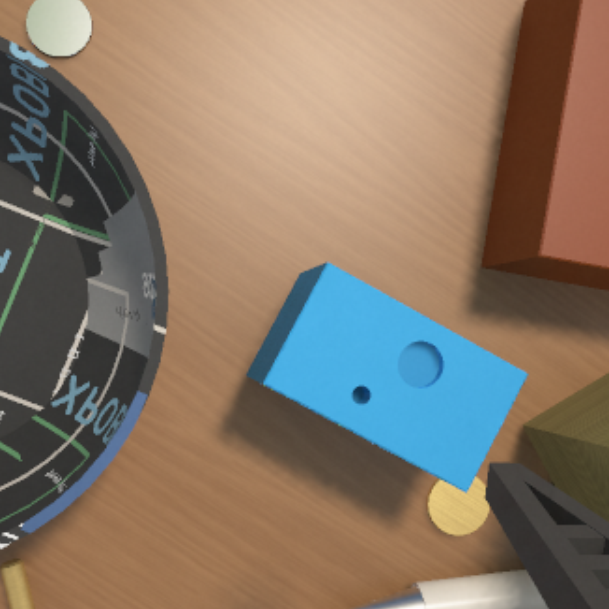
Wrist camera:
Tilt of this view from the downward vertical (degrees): 11 deg
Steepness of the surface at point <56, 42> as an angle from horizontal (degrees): 0 deg
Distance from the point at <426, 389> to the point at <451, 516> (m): 0.060 meters
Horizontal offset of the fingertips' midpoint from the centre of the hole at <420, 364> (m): 0.058 meters
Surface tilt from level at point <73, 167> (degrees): 57 deg
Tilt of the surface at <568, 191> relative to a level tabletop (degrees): 0 deg
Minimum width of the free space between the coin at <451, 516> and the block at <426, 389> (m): 0.007 meters
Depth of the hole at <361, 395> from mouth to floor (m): 0.007 meters
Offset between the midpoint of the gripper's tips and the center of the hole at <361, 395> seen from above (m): 0.041 meters
